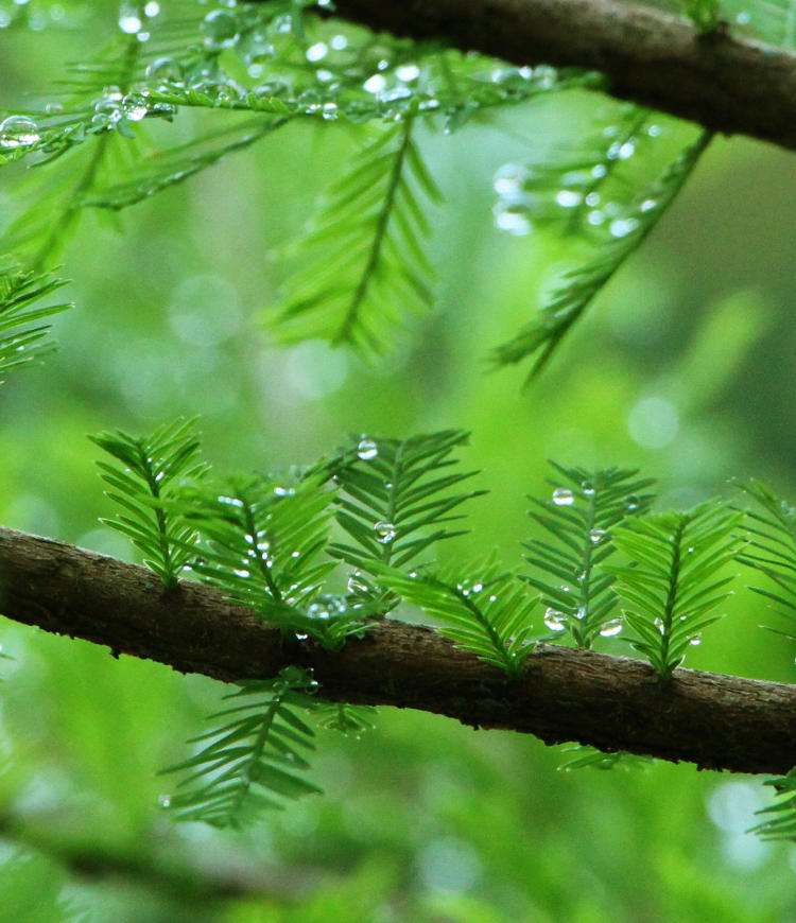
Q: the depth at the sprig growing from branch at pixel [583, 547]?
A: 363 millimetres
